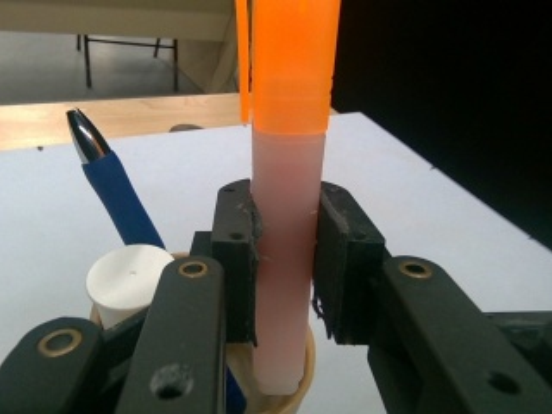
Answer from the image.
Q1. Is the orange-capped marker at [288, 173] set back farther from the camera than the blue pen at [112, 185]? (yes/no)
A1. No

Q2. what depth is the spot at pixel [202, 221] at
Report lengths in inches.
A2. About 10.8 inches

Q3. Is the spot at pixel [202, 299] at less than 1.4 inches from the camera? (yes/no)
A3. No

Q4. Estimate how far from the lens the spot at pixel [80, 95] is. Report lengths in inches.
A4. About 62.6 inches

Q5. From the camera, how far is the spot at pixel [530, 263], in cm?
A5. About 36.9 centimetres

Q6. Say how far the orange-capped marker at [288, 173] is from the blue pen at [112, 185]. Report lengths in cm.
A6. About 5.9 centimetres

